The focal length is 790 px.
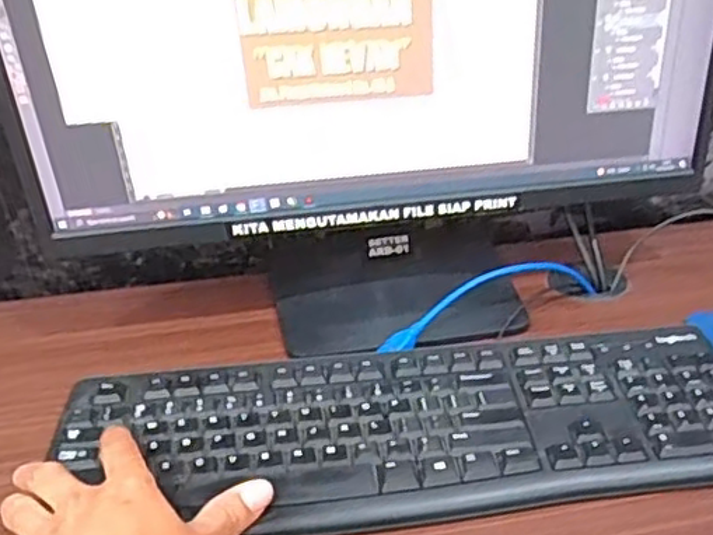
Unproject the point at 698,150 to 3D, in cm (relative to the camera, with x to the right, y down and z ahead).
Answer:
(26.9, -9.0, 61.5)

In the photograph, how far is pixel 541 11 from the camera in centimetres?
55.7

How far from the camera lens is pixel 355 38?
0.549 metres

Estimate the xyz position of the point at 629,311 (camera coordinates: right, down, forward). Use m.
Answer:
(0.219, 0.036, 0.613)

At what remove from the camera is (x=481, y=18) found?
553mm

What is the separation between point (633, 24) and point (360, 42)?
194 mm

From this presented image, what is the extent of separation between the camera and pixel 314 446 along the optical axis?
465 mm

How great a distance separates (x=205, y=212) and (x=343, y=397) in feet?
0.576

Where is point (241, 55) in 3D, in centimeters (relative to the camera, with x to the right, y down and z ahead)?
(-7.2, -13.4, 54.5)

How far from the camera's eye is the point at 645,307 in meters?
0.621

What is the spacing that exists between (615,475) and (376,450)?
14.1 centimetres

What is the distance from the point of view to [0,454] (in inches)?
20.99

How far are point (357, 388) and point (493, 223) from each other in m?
0.300

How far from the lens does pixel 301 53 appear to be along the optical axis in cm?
54.7

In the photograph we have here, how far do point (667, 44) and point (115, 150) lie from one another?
0.394 metres

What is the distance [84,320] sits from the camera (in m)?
0.658

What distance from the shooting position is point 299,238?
726 millimetres
